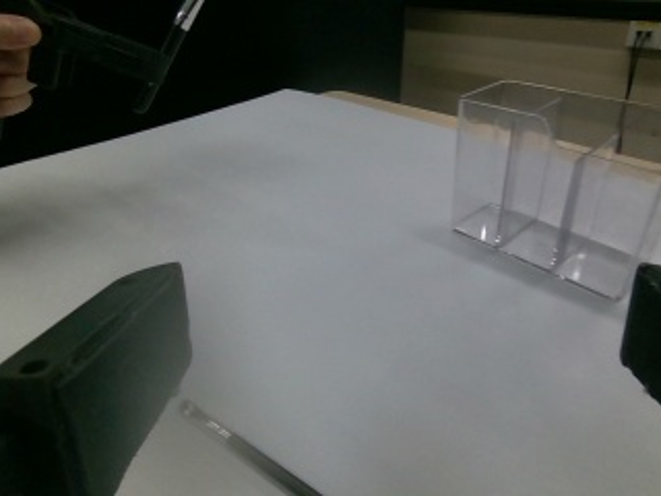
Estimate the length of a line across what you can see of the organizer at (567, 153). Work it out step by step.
Actual span ~ 11.5 cm
Edge pixels: (554, 273), (585, 94)
Span in the image = sqrt((585 - 554)**2 + (273 - 94)**2) = 182 px
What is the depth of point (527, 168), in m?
0.27
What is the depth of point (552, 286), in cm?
28.5
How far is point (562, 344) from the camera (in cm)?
24.4
